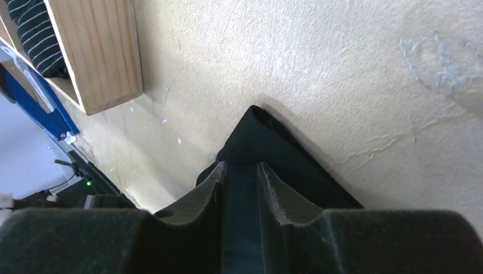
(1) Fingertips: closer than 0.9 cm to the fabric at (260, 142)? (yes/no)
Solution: no
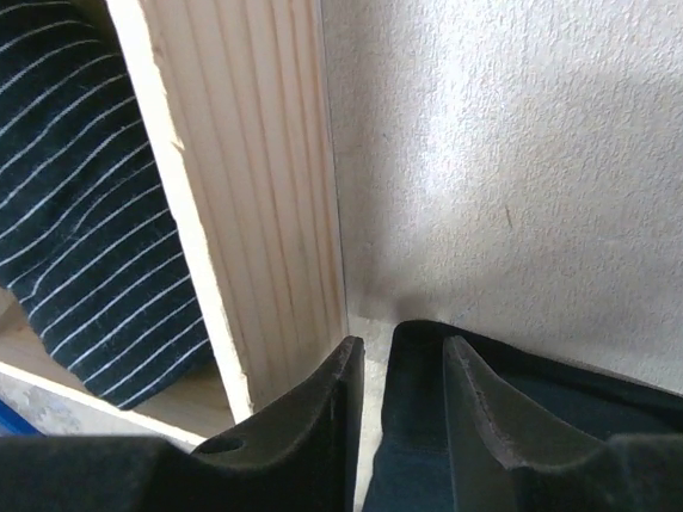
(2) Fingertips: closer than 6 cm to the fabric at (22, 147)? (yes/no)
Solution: no
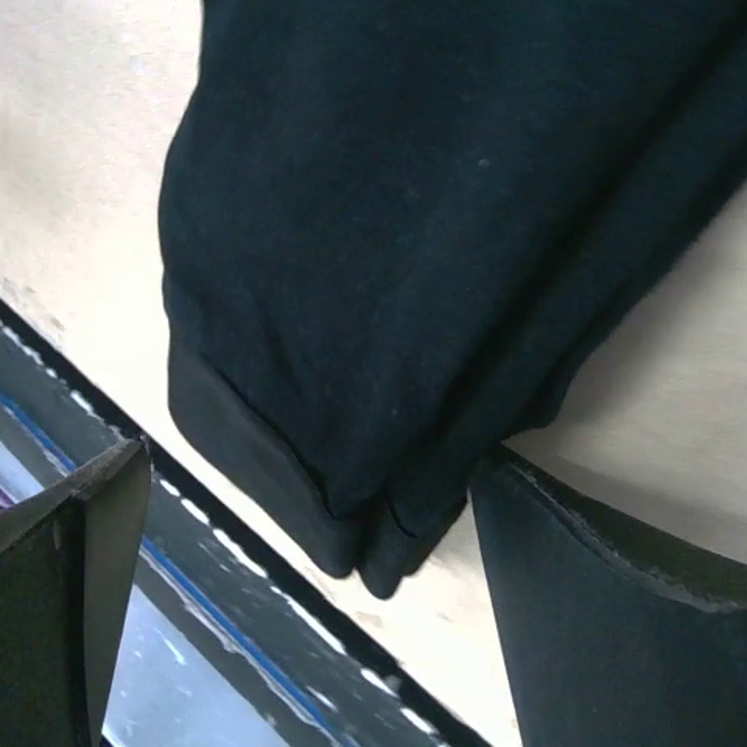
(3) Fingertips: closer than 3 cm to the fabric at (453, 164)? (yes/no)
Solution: no
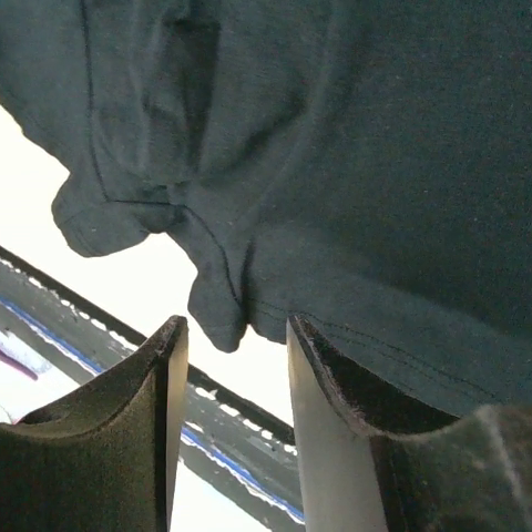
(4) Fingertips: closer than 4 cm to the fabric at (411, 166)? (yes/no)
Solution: no
